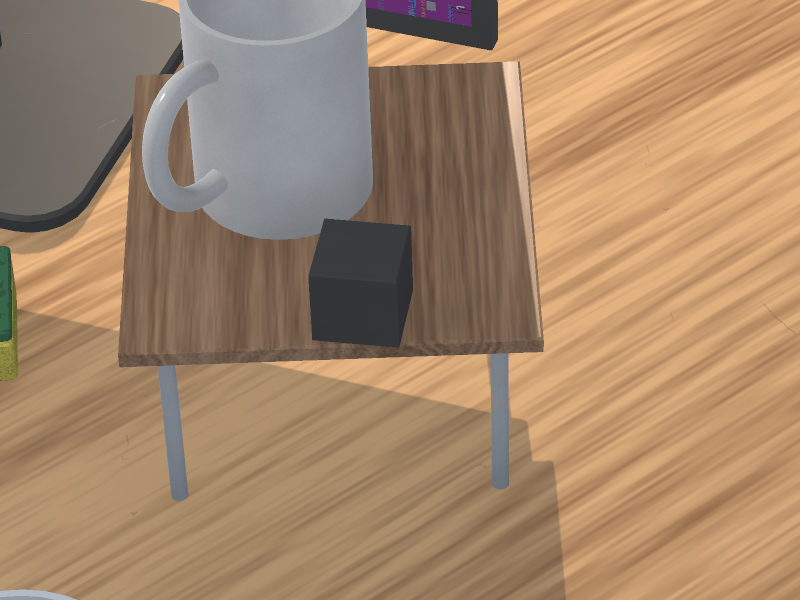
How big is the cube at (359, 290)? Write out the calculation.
Actual size ≈ 4.6 cm
Edge pixels: (355, 343), (365, 222)
Size in the image = √((365 - 355)² + (343 - 222)²) = 121 px
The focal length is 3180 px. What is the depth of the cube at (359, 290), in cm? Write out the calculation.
Depth = focal length · actual size / size in the image = 3180 · 4.6 / 121 = 120.9 cm
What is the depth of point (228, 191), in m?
1.259
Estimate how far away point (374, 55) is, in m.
1.514
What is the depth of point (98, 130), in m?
1.461
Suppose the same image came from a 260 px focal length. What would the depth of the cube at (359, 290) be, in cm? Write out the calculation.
Depth = focal length · actual size / size in the image = 260 · 4.6 / 121 = 9.9 cm
